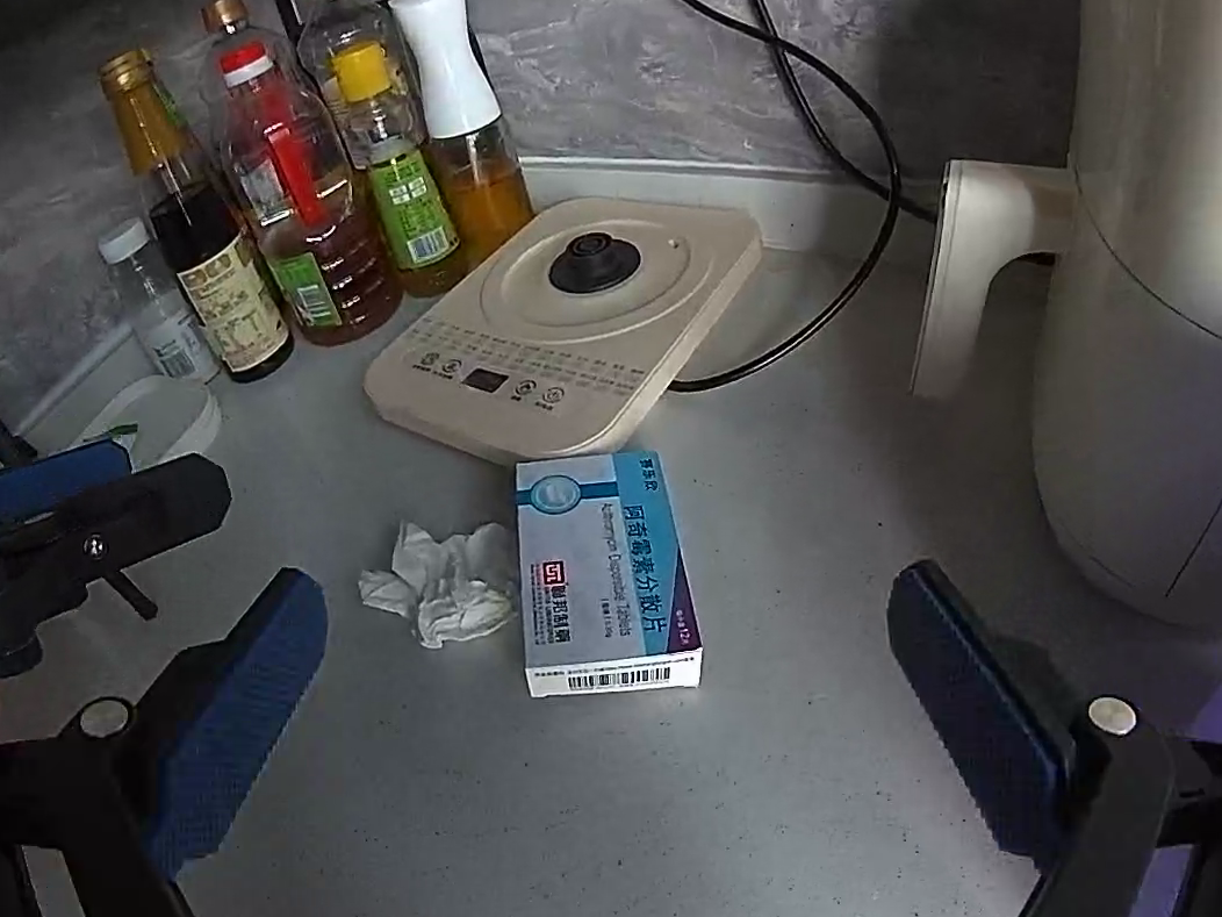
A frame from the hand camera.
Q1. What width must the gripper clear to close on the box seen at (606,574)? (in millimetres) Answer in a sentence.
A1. The box seen at (606,574) is approximately 62 mm in width.

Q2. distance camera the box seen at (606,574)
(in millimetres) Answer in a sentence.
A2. The camera's distance to the box seen at (606,574) comes out to 264 mm.

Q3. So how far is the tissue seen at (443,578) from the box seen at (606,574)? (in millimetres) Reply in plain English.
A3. Straight-line distance, the tissue seen at (443,578) to the box seen at (606,574): 79 mm.

